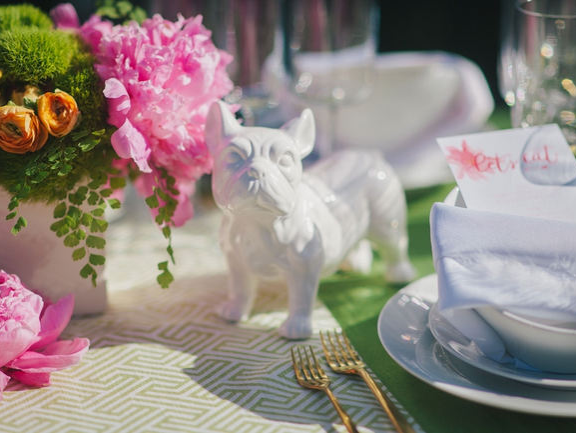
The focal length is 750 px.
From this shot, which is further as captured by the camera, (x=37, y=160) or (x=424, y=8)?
(x=424, y=8)

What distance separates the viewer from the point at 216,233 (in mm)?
1106

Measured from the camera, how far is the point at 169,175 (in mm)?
824

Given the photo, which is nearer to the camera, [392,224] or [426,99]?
[392,224]

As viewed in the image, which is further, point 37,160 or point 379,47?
point 379,47

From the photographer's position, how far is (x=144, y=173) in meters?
0.85

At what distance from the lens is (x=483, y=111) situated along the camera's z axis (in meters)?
1.27

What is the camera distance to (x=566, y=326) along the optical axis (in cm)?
62

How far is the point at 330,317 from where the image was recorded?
0.87 m

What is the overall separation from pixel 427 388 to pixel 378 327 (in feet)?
0.25

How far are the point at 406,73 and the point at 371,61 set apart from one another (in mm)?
121

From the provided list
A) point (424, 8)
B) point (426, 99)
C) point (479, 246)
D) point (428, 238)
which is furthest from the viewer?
point (424, 8)

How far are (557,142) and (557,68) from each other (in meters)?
0.19

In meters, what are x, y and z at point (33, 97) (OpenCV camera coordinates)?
(-0.25, -0.12, 0.74)

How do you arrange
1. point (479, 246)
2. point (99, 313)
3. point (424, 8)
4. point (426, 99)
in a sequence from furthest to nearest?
point (424, 8), point (426, 99), point (99, 313), point (479, 246)

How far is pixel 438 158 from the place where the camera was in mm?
1244

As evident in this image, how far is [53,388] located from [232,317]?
0.22 metres

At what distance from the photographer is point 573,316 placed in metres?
0.62

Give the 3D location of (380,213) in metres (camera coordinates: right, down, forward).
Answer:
(0.11, 0.00, 0.92)

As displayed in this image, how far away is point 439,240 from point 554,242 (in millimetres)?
109

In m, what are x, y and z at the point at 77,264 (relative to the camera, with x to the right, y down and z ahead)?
(-0.24, 0.05, 0.85)

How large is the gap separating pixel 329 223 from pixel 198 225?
33 cm

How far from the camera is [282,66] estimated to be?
1208 mm
